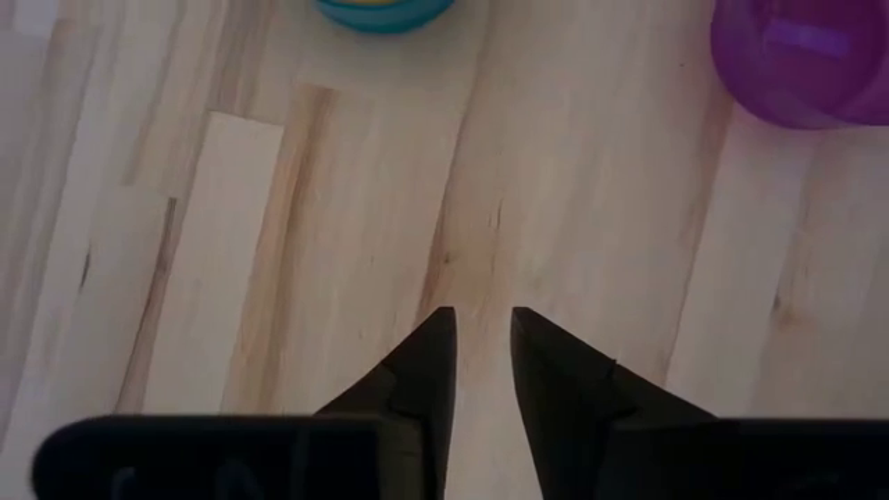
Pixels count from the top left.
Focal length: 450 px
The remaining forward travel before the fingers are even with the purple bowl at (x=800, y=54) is 16 cm.
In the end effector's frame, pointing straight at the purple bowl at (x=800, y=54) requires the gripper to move up.
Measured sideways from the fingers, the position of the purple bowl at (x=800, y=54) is 17 cm right.
